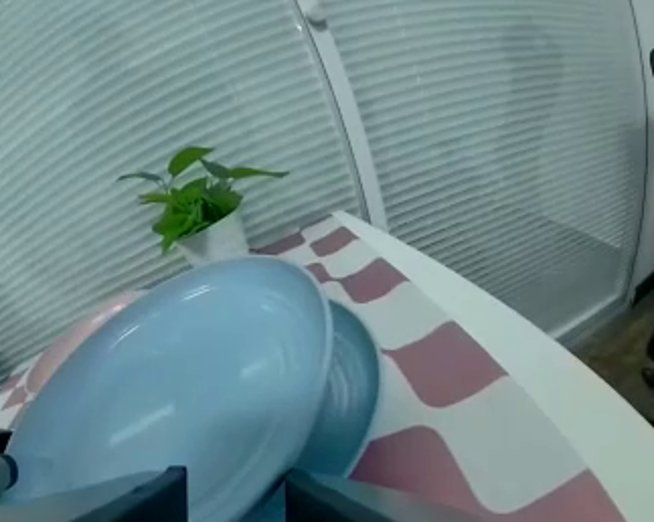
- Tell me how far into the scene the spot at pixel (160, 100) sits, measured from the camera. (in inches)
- I'd estimate 18.2 inches.
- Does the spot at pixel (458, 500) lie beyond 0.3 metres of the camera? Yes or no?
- No
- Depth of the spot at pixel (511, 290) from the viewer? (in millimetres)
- The camera is 867 millimetres from the spot at pixel (511, 290).
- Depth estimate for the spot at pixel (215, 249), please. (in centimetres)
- Around 40.7 centimetres.
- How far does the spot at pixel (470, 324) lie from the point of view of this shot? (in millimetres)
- It's 245 millimetres away.
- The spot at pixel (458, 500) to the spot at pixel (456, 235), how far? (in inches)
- Around 26.3 inches.
